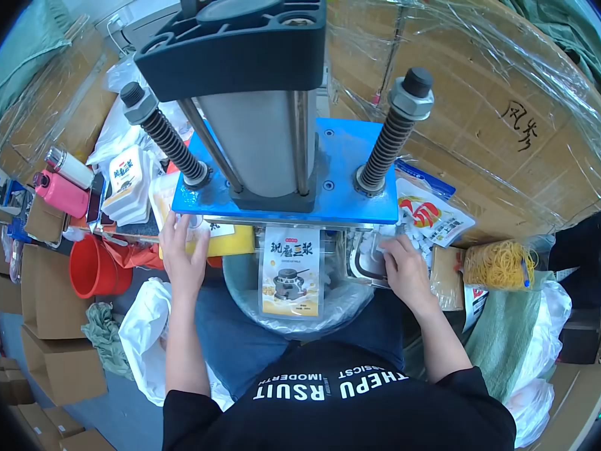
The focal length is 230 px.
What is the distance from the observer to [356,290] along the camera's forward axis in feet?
1.655

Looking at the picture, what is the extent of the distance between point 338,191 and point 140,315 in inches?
31.77

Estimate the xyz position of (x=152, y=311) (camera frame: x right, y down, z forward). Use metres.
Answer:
(-0.521, 0.299, 0.647)

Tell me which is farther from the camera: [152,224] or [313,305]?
[152,224]

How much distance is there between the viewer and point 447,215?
1.060 ft

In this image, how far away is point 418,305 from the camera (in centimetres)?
31.3

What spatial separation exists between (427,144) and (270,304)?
1.107 ft

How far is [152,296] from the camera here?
0.648 metres

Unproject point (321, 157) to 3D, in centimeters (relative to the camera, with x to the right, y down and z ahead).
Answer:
(2.1, -6.9, 22.8)

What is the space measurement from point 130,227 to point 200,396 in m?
0.414

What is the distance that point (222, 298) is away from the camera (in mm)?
514

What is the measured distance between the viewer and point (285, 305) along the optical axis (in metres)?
0.366

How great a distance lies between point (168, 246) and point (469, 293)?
0.555 metres

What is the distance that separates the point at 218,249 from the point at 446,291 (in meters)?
0.448

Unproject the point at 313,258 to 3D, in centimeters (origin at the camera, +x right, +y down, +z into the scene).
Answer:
(2.1, 5.4, 37.9)

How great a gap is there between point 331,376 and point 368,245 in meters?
0.240

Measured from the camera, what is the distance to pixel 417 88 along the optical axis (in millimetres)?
100

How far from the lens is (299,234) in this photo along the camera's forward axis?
0.387 meters

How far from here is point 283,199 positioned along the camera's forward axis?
0.192 metres
